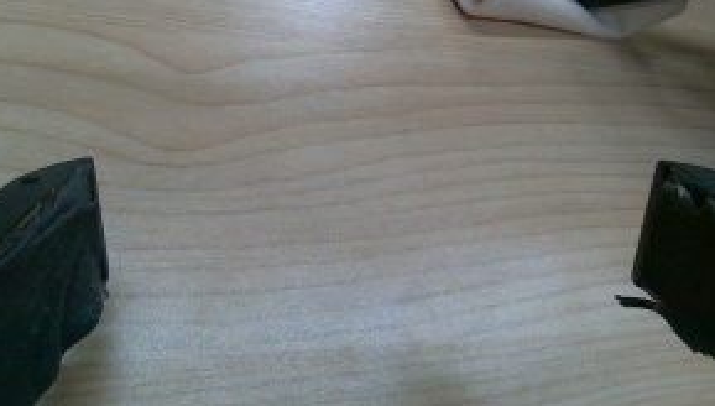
Relative to the camera, the surface at column 666, row 228 sits at a depth of eighty-five millimetres.
The z-distance from the camera to the surface at column 634, row 6 is one hundred ninety millimetres.
Out of the surface at column 18, row 142 and the surface at column 359, row 152, closest to the camera is the surface at column 18, row 142.
From where the picture was taken, the surface at column 174, row 236 is about one hundred twelve millimetres away.
The depth gap between the surface at column 679, row 253 and the farther surface at column 637, row 399 is forty-five millimetres.
The estimated distance from the surface at column 666, row 228 to the surface at column 18, row 142 is one hundred twenty-four millimetres.
The surface at column 637, row 399 and the surface at column 359, row 152 are eighty-five millimetres apart.
